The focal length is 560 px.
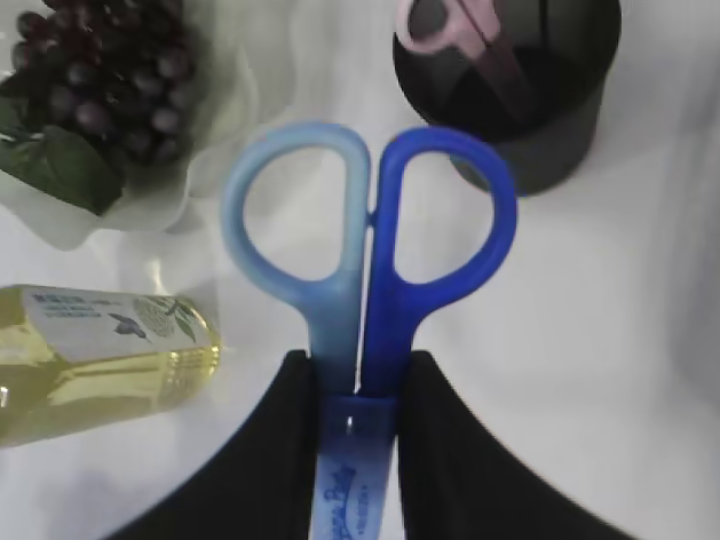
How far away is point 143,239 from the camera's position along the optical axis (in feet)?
1.267

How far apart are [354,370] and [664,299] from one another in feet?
0.722

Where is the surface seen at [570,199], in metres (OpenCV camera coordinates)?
(0.110, -0.037, 0.293)

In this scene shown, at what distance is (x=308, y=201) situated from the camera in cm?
34.5

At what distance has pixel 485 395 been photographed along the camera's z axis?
29.9 centimetres

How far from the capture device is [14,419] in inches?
9.30

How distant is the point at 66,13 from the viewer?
349mm

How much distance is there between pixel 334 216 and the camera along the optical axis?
0.339 m

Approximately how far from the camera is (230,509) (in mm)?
67

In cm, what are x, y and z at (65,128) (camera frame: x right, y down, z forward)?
(-17.2, -8.3, 32.8)

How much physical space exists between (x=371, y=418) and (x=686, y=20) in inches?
10.92

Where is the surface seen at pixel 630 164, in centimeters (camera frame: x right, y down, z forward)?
(13.6, -5.4, 28.4)

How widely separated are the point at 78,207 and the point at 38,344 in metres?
0.139

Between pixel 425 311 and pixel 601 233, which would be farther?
pixel 601 233

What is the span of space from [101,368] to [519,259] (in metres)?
0.213

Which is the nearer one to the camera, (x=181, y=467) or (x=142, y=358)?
(x=142, y=358)

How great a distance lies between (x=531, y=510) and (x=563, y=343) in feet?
0.779

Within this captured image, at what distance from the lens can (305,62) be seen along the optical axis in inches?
13.88

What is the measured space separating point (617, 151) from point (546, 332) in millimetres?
99

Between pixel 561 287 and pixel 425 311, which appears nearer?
pixel 425 311

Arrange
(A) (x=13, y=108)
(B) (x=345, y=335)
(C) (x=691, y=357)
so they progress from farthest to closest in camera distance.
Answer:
(A) (x=13, y=108) > (C) (x=691, y=357) > (B) (x=345, y=335)

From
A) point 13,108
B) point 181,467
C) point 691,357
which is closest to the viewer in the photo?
point 691,357

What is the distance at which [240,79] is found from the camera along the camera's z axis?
33.2cm
